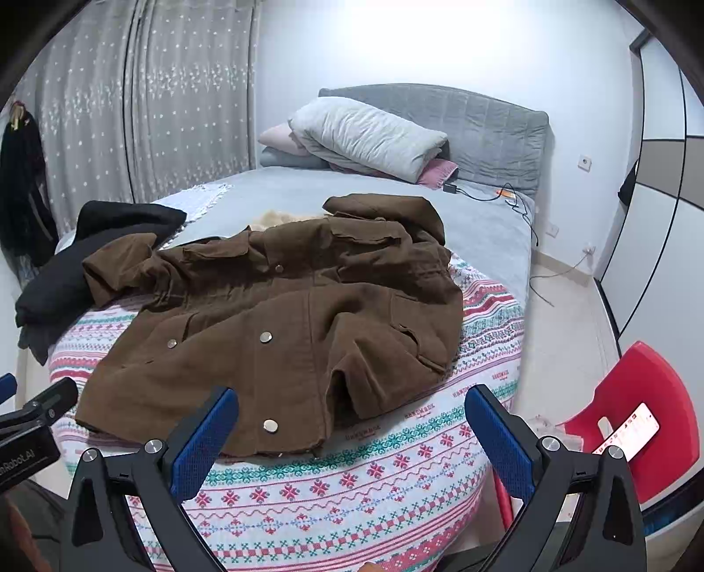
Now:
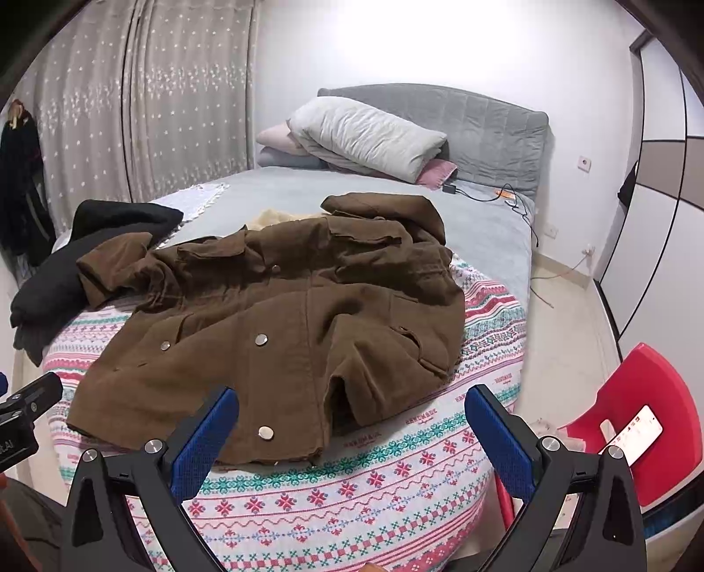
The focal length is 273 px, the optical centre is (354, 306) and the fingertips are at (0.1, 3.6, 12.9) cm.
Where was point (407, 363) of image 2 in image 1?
[406, 360]
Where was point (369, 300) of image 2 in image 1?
[370, 299]
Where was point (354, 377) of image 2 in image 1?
[355, 373]
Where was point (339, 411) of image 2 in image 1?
[341, 404]
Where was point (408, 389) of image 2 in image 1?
[407, 384]
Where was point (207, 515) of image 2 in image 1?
[213, 506]
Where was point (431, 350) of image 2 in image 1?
[429, 347]
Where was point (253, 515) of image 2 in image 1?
[258, 504]
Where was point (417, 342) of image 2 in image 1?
[416, 339]
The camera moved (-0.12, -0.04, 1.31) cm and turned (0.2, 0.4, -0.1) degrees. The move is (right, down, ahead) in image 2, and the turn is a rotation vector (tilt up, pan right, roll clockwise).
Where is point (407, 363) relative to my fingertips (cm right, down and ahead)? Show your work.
Same point in image 1: (406, 360)
Lens distortion: small
With the camera's turn undone = (406, 360) rotated by (-0.2, -0.4, 0.1) degrees = (404, 361)
Parallax in x = 404 - 407 = -3 px, too small to triangulate
Estimated depth ≈ 28.1 cm
Right of the camera ≈ 5.7 cm
Down from the camera ≈ 6.1 cm
Offset = (right, down, depth) - fingertips = (5.7, 6.1, 28.1) - (0.1, 3.6, 12.9) = (5.6, 2.5, 15.2) cm
Between the fingers? no
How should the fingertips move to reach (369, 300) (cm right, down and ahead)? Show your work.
Same point in image 1: (370, 299)
Lens distortion: small
With the camera's turn undone = (370, 299) rotated by (-0.2, -0.4, 0.1) degrees = (368, 300)
Parallax in x = 368 - 369 = -1 px, too small to triangulate
Estimated depth ≈ 35.4 cm
Right of the camera = (x - centre x) · depth / focal length = (369 - 354) · 35.4 / 273 = 1.9 cm
Down from the camera = (y - centre y) · depth / focal length = (300 - 306) · 35.4 / 273 = -0.8 cm
Offset = (right, down, depth) - fingertips = (1.9, -0.8, 35.4) - (0.1, 3.6, 12.9) = (1.8, -4.4, 22.5) cm
Between the fingers? no
